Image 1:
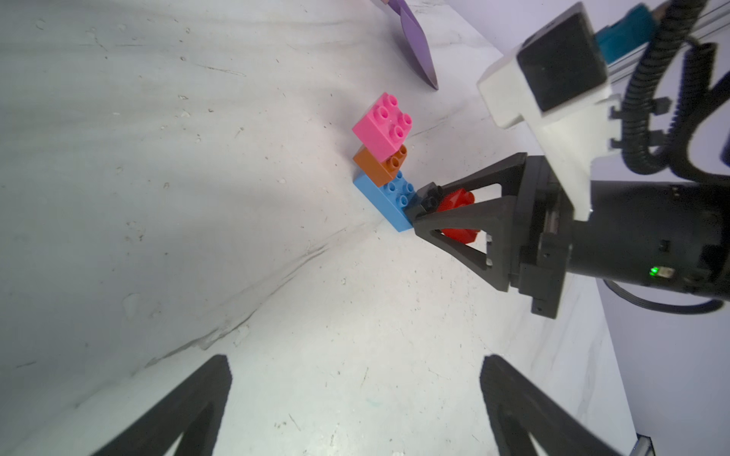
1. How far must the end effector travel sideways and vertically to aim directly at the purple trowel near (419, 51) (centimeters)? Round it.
Right by 7cm, up by 12cm
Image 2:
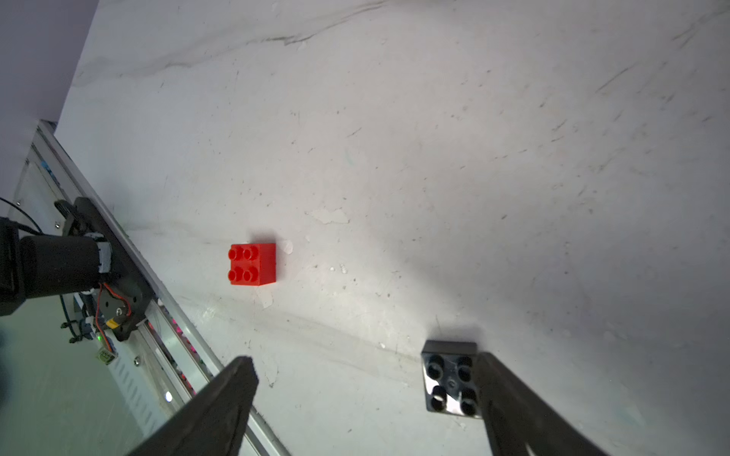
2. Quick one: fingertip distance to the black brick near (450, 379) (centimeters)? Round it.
8cm
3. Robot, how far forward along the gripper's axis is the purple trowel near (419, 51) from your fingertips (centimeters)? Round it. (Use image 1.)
28cm
